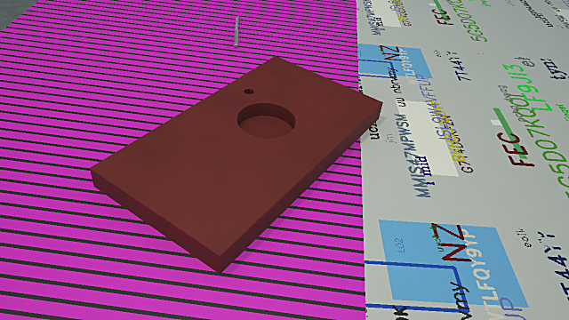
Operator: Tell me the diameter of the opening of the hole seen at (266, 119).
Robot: about 44 mm
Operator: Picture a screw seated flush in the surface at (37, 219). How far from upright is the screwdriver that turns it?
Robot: about 0°
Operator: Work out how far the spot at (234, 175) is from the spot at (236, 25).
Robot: about 243 mm
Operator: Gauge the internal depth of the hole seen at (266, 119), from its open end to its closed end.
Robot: about 12 mm
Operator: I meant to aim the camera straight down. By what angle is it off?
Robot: about 49°
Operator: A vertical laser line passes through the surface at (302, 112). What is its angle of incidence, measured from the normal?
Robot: about 0°
